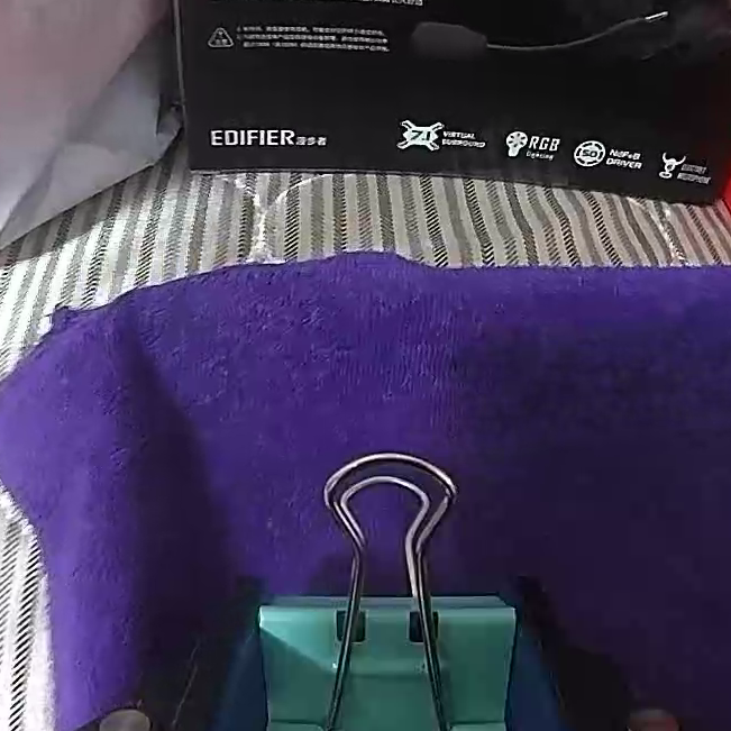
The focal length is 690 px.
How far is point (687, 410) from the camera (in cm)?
18.4
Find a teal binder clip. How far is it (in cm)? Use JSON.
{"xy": [374, 670], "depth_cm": 10.1}
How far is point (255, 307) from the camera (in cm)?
15.2
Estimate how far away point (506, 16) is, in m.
0.186
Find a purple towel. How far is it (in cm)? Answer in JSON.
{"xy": [698, 453], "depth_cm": 17.9}
